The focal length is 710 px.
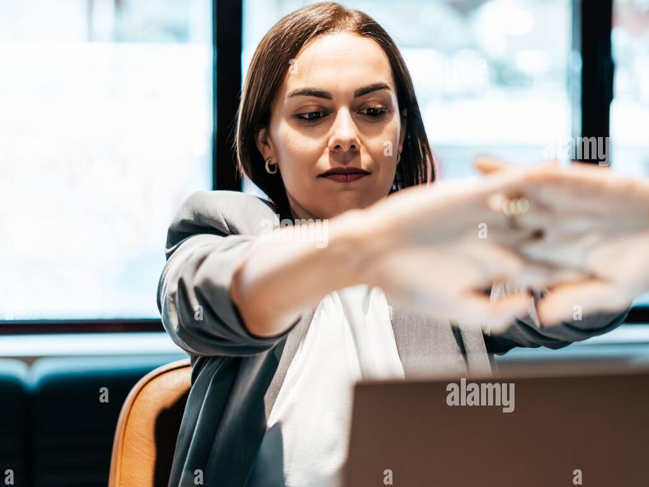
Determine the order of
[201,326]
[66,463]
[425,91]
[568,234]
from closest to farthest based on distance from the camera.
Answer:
[568,234] < [201,326] < [66,463] < [425,91]

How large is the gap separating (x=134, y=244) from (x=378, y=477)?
178cm

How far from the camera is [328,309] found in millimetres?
918

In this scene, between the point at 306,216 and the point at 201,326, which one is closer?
the point at 201,326

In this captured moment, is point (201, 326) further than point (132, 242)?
No

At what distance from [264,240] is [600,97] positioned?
6.36ft

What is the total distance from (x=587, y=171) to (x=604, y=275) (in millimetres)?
118

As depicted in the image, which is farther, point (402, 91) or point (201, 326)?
point (402, 91)

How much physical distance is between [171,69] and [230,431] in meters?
1.53

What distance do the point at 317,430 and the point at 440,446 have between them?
15.2 inches

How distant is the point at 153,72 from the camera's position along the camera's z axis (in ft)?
6.87

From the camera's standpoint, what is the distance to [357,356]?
0.88 meters

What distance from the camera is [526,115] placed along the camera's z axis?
7.44ft

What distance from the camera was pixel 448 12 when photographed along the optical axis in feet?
7.23

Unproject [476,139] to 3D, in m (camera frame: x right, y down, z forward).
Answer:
(0.48, -0.32, 2.24)

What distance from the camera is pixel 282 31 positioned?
0.92m

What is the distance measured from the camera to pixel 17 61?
2012 mm

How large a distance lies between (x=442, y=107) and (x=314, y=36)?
4.49ft

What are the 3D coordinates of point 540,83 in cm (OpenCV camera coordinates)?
(68, -50, 227)

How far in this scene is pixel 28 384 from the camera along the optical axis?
6.07 feet

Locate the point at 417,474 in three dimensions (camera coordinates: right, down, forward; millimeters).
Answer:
(58, 144, 441)

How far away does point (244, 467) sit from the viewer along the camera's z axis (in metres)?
0.79

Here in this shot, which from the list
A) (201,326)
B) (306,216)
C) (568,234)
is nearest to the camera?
(568,234)
